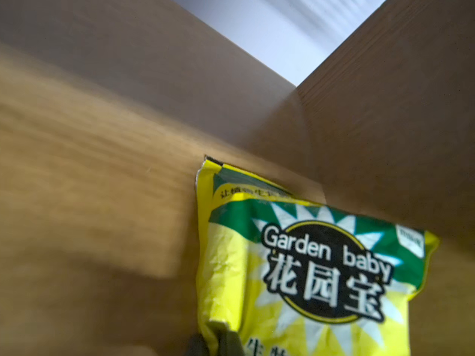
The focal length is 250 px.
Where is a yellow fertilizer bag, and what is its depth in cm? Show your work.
Position in the image: (311, 274)
Edges: (197, 289), (407, 323)
Span in pixels = √((407 − 197)² + (323 − 289)²) = 213 px
Actual span ≈ 7.5 cm
Depth = focal length × actual span / span in pixels = 250 × 7.5 / 213 = 8.8 cm
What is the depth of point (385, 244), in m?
0.095
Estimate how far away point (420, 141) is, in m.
0.147
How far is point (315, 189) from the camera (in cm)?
19.4
